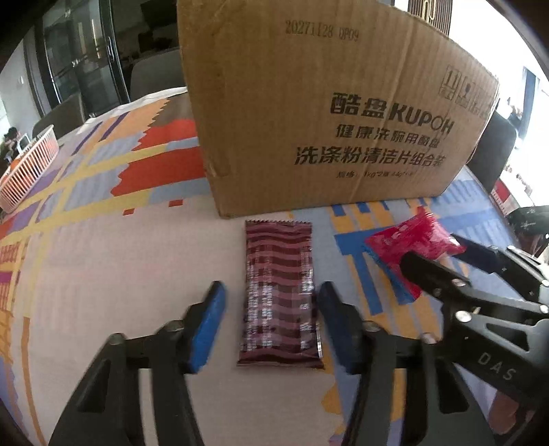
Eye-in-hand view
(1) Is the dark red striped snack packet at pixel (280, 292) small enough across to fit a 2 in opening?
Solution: Yes
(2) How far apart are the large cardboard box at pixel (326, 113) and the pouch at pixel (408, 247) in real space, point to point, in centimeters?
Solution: Straight line: 10.2 cm.
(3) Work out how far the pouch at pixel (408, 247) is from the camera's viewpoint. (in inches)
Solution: About 4.9 in from the camera.
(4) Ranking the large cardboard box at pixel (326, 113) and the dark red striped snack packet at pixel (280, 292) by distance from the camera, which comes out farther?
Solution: The dark red striped snack packet is more distant.
